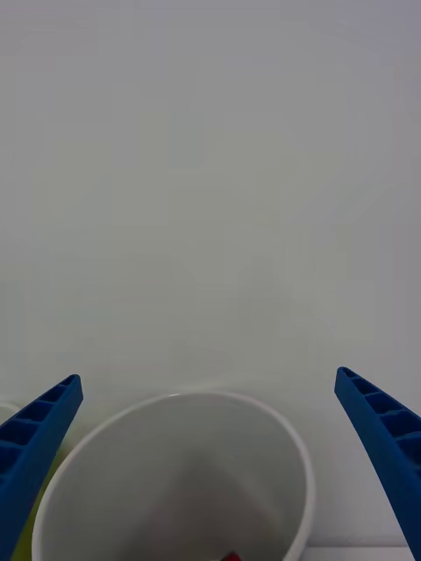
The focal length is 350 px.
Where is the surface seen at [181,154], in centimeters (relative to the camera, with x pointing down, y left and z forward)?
(-10.6, 2.3, 28.6)

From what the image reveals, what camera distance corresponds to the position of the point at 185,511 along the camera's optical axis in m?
0.337

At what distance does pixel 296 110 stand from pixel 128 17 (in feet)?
0.493

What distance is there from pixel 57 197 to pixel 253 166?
0.172 m

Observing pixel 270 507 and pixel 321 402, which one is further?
pixel 321 402

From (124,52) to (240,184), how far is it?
0.139m

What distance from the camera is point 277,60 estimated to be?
0.267 metres

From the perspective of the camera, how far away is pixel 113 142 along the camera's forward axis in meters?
0.286

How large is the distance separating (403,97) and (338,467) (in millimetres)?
370

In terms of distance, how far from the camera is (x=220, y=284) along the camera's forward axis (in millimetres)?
315

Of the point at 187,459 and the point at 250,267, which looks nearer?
the point at 250,267

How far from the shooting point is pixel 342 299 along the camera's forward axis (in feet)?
1.025

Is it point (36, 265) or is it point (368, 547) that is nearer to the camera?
point (36, 265)

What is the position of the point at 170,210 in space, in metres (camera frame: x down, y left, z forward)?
(-0.061, 0.034, 0.300)

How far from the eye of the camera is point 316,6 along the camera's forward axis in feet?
0.847

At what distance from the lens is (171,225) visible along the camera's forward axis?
11.94 inches

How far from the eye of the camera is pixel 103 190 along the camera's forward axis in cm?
29.6

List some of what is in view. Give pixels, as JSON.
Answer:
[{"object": "red can", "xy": [231, 556]}]
